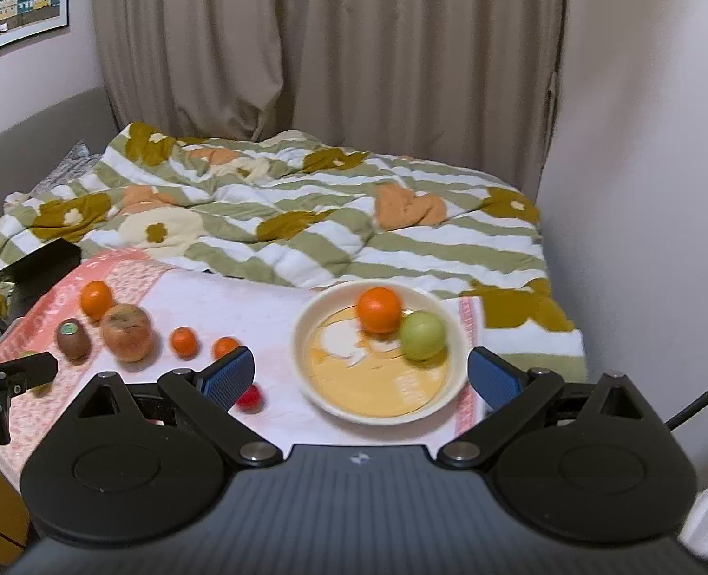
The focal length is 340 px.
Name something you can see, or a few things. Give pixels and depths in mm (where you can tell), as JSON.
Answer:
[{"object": "cream bowl", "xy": [307, 364], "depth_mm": 376}, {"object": "green-striped flowered quilt", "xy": [307, 225], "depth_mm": 874}, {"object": "red tomato", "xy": [250, 398]}, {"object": "green fruit", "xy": [422, 335], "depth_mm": 365}, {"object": "black box", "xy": [38, 266]}, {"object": "large brownish fruit", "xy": [126, 331], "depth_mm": 335}]

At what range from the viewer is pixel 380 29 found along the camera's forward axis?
1.08 meters

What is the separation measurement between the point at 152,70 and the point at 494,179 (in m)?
1.65

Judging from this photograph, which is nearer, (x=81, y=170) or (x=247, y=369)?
(x=247, y=369)

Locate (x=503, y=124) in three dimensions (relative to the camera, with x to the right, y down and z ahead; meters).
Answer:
(0.629, -0.675, 1.243)

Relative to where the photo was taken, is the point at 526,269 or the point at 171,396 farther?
the point at 526,269

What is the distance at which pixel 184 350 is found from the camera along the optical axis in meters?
0.37

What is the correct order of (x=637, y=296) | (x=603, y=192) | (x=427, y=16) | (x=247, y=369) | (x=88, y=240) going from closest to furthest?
(x=247, y=369), (x=637, y=296), (x=603, y=192), (x=88, y=240), (x=427, y=16)

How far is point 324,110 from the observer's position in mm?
1355

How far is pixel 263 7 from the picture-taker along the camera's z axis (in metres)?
0.97

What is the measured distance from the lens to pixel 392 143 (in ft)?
4.63

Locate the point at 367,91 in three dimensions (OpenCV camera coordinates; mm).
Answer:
(55, -808, 1273)

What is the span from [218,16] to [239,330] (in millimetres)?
1379

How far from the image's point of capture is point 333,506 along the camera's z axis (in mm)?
46

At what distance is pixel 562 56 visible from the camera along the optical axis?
2.937 ft

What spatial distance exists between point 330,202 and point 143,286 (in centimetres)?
63.1

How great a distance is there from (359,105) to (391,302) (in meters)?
1.21

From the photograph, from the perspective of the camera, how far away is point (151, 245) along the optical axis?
83.9cm
